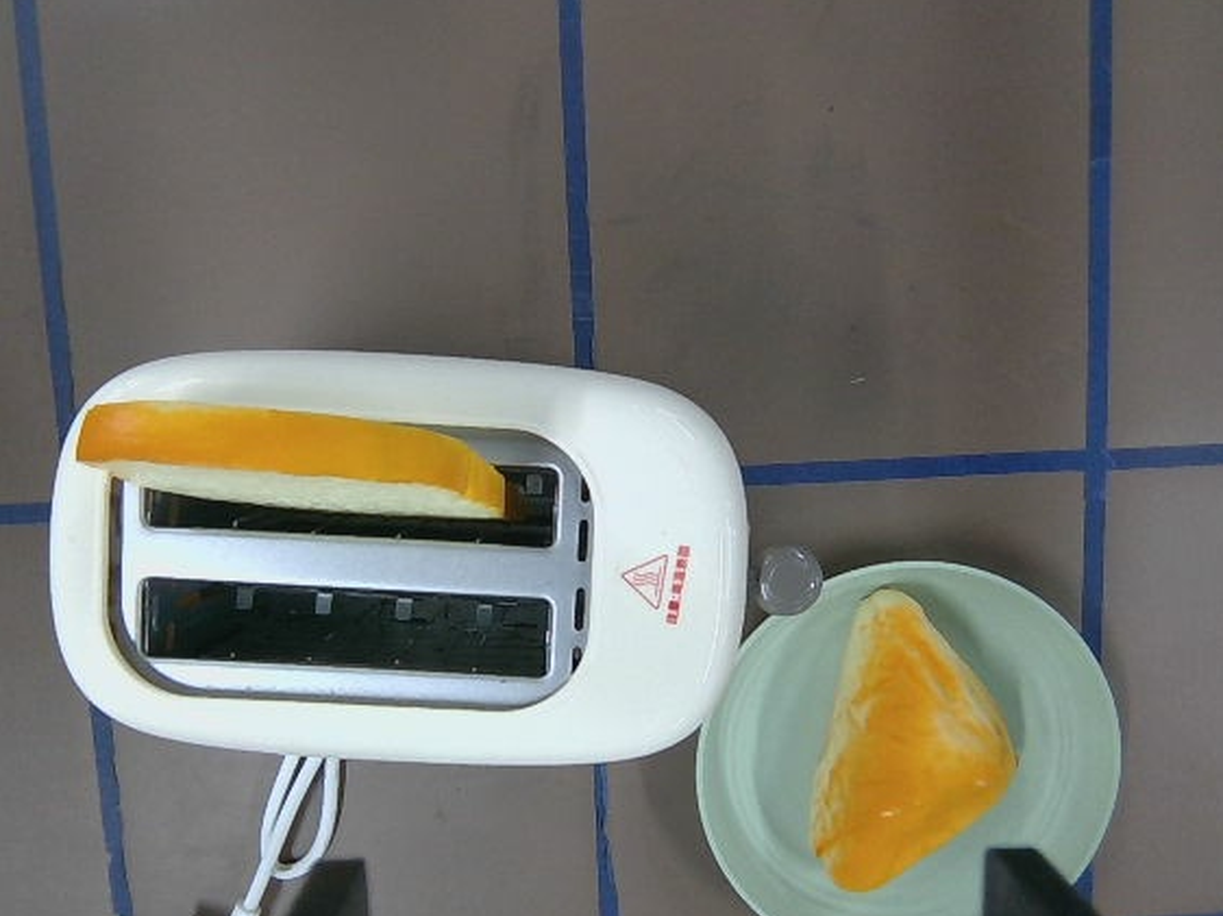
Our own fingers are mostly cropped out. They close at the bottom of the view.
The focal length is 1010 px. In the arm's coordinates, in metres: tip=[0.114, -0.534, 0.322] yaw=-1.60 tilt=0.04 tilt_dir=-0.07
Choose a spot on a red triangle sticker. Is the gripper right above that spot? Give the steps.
Red triangle sticker: at (645, 579)
Spot straight below the gripper: (633, 654)
Error right in the image ≈ 0.004 m
Error up in the image ≈ 0.024 m
Image right, in the arm's axes = (cos(yaw), sin(yaw)) = (cos(-1.60), sin(-1.60)) = (-0.029, -1.000)
Image up, in the arm's axes = (-sin(yaw), cos(yaw)) = (1.000, -0.029)
Move = error right × image right + error up × image up = 0.004 × (-0.029, -1.000) + 0.024 × (1.000, -0.029) = (0.024, -0.005) m
Target = tip + move = (0.114, -0.534) + (0.024, -0.005) = (0.138, -0.539) m
Distance to move = √(0.024² + (-0.005)²) = 0.025 m
Lined up (within 0.02 m)? 0.025 ≥ 0.02, so no
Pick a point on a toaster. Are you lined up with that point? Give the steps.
Toaster: at (562, 634)
Spot straight below the gripper: (633, 654)
Error right in the image ≈ -0.022 m
Error up in the image ≈ 0.006 m
Image right, in the arm's axes = (cos(yaw), sin(yaw)) = (cos(-1.60), sin(-1.60)) = (-0.029, -1.000)
Image up, in the arm's axes = (-sin(yaw), cos(yaw)) = (1.000, -0.029)
Move = error right × image right + error up × image up = -0.022 × (-0.029, -1.000) + 0.006 × (1.000, -0.029) = (0.007, 0.022) m
Target = tip + move = (0.114, -0.534) + (0.007, 0.022) = (0.121, -0.512) m
Distance to move = √(0.007² + 0.022²) = 0.023 m
Lined up (within 0.02 m)? 0.023 ≥ 0.02, so no
